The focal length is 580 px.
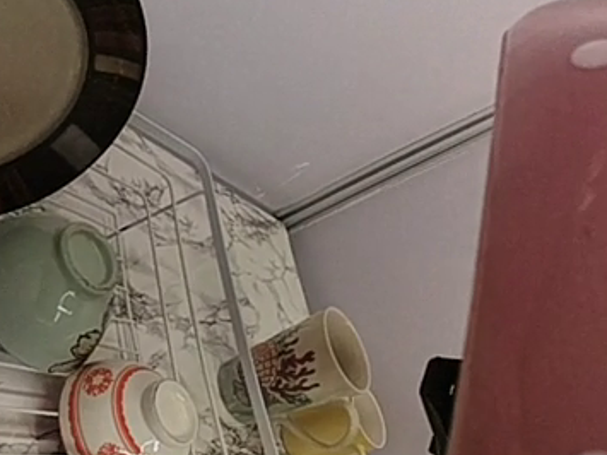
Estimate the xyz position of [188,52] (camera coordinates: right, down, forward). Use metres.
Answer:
(-0.129, -0.192, 0.611)

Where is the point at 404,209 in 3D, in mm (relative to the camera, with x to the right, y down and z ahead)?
(161, -29, 910)

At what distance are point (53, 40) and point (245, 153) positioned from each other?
523 millimetres

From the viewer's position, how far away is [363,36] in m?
0.659

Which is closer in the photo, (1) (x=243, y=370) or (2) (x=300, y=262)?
(1) (x=243, y=370)

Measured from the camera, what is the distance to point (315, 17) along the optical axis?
0.615 meters

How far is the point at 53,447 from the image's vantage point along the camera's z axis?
0.365 metres

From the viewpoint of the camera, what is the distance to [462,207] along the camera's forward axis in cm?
86.4

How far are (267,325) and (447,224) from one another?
0.322m

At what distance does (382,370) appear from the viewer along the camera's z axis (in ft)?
2.770

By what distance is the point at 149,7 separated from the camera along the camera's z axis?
1.771 ft

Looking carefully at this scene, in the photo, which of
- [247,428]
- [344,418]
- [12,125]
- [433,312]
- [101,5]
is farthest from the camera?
[433,312]

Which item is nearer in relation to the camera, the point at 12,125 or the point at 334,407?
the point at 12,125

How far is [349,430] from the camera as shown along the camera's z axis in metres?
0.542

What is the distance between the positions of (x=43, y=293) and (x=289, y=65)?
434 mm

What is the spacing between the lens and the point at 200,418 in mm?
531

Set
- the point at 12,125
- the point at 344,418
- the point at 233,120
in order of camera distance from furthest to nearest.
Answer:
the point at 233,120 > the point at 344,418 > the point at 12,125

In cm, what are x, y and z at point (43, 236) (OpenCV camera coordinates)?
(-17.0, 0.5, 35.2)

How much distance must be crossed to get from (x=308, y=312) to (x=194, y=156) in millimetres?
328

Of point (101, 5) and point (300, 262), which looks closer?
point (101, 5)

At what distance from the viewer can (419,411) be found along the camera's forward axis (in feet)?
2.606

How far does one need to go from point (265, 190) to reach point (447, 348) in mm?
368

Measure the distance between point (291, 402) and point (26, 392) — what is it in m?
0.268
